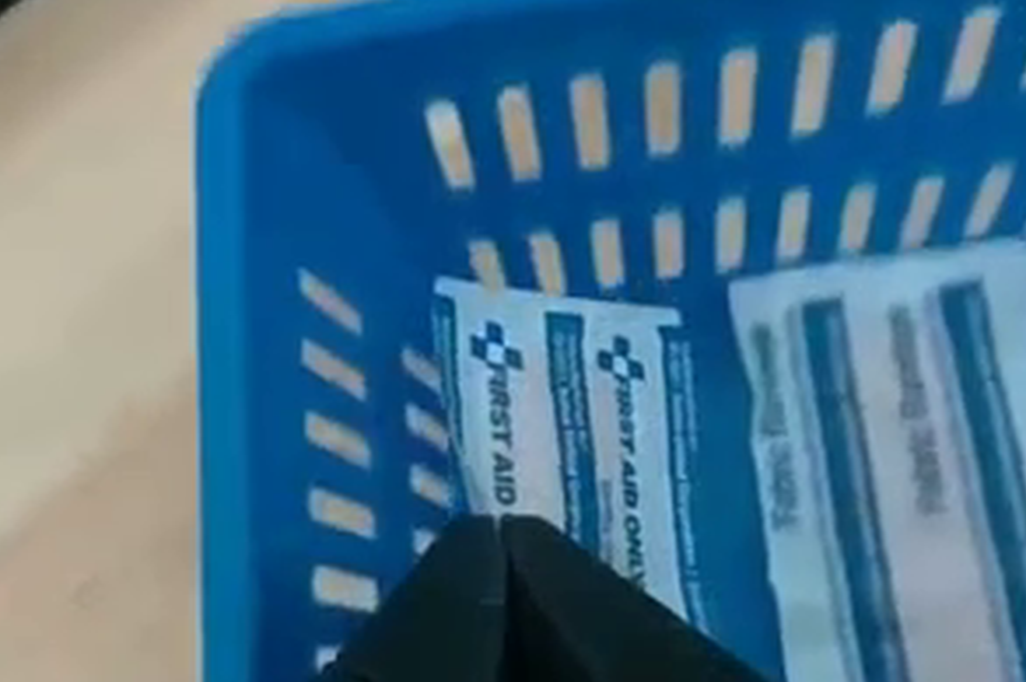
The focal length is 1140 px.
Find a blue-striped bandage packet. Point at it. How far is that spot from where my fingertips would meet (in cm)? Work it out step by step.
Where the fingertips would meet: at (504, 575), depth ≈ 11.0 cm
Blue-striped bandage packet: at (569, 368), depth ≈ 14.6 cm
Forward = object depth − fingertip depth = 14.6 − 11.0 = 3.6 cm
Right of the fingertips ≈ 1.2 cm
Down from the fingertips ≈ -2.0 cm
Straight-line distance = √(forward² + right² + down²) = √(3.6² + 1.2² + (-2.0)²) = 4.3 cm
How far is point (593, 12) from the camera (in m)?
0.106
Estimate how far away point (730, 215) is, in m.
0.137
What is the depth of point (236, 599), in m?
0.095
